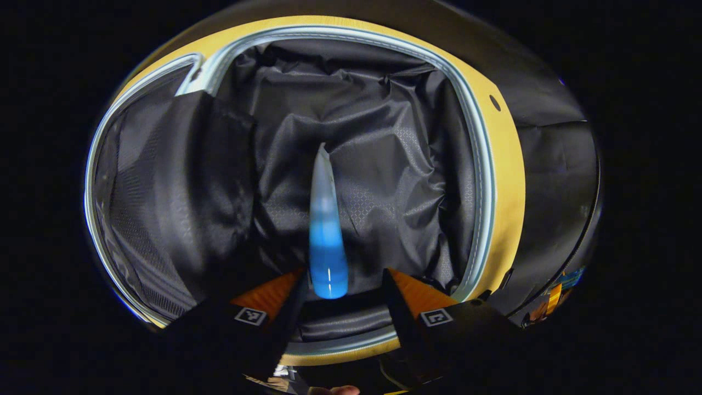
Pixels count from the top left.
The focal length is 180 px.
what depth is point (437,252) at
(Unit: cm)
16.9 cm or so.
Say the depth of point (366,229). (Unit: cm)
Depth: 15.3 cm.
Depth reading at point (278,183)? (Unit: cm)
Around 13.0 cm.
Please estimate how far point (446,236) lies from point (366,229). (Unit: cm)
~9.5 cm
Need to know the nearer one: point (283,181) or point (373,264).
Point (283,181), it seems.
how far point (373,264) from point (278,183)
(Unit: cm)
Roughly 11.9 cm in a straight line.
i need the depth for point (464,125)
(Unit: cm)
It's roughly 12.3 cm from the lens.
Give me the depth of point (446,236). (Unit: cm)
Approximately 16.8 cm.
